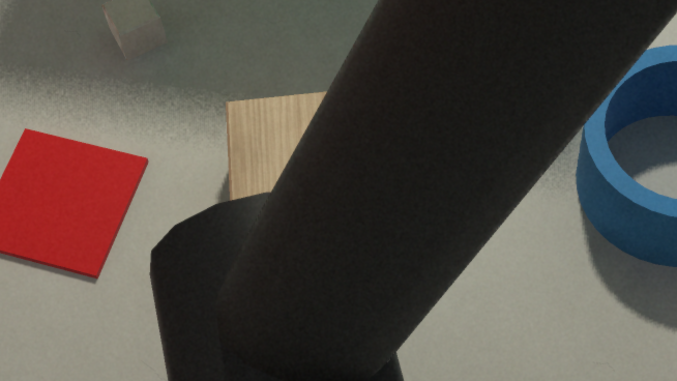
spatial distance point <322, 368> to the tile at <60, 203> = 31.2 cm
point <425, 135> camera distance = 32.8 cm
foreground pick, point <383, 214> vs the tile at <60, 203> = point <383, 214>
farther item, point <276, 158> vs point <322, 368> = point <276, 158>
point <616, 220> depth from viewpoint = 64.5 cm
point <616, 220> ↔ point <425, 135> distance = 33.6 cm
